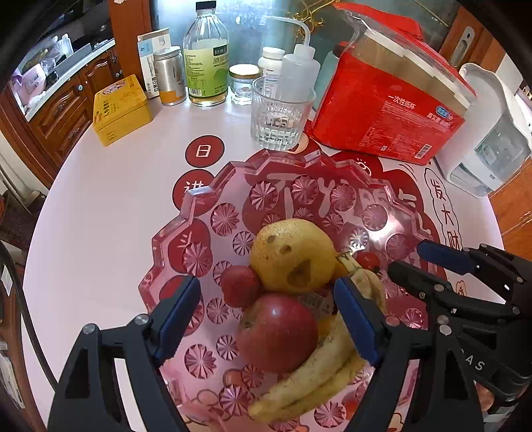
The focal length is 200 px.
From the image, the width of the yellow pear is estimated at 6.6 centimeters.
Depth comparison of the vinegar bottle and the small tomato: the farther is the vinegar bottle.
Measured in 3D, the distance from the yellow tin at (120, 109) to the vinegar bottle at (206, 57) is 16.3 centimeters.
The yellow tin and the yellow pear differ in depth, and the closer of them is the yellow pear.
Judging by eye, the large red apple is 12.0 centimeters from the camera.
